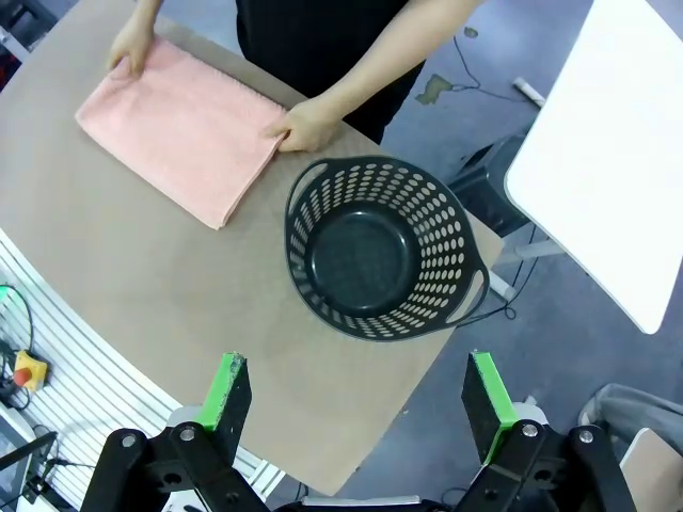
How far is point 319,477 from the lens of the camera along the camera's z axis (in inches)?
25.42

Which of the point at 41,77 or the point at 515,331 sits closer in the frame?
the point at 41,77

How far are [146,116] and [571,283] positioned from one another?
1920 millimetres

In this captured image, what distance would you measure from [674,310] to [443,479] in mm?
1824

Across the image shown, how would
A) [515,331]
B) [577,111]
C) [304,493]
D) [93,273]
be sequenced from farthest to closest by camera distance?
[515,331] > [304,493] > [577,111] > [93,273]

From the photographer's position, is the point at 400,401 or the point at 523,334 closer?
the point at 400,401

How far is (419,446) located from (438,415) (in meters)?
0.17

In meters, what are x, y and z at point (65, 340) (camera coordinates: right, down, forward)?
(-0.663, 0.184, 0.743)

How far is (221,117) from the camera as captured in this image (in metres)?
0.66

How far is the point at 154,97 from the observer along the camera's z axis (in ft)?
2.15

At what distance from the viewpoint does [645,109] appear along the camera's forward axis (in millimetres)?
804

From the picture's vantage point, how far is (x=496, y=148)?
4.186ft

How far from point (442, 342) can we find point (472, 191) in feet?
2.69

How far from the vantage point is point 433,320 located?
51.1cm

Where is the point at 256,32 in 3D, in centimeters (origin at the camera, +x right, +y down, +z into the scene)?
(-16.4, -43.7, 62.7)

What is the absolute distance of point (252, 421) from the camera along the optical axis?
64.2 centimetres

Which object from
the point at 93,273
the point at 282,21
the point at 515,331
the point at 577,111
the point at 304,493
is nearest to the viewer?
the point at 282,21

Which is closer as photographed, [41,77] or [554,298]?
[41,77]

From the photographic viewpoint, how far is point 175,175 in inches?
25.31

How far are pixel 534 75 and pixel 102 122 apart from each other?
2.10m

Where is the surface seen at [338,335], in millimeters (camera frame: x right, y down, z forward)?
(-8, 126, 670)

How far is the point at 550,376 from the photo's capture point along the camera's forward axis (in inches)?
66.17

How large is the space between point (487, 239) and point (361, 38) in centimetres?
44.0
